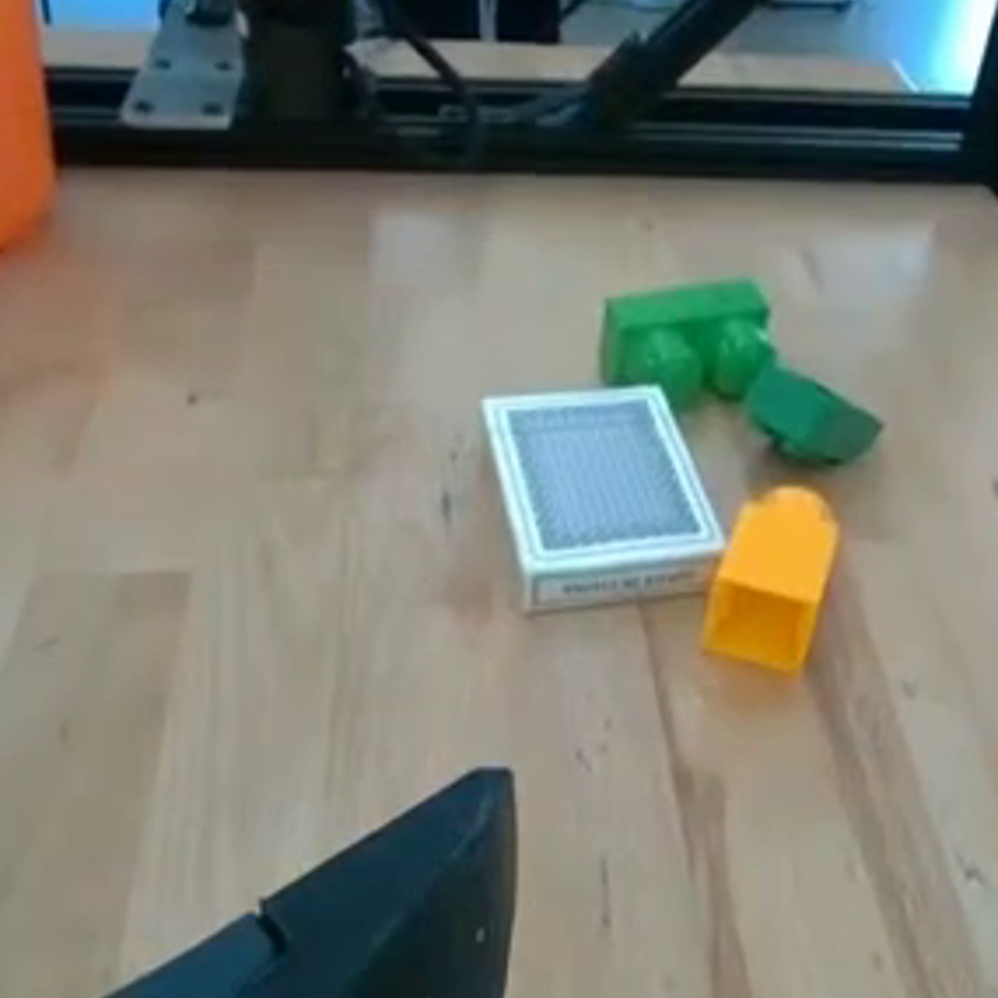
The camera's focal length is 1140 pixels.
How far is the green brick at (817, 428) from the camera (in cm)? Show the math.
Actual size ≈ 4.7 cm
Edges: (751, 389), (859, 454)
Size in the image = √((859 - 751)² + (454 - 389)²) = 126 px
Distance from the camera = focal length · actual size / size in the image = 1140 · 4.7 / 126 = 42.5 cm
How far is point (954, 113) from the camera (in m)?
0.632
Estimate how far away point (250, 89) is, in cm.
54.7
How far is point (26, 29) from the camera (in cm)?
43.7
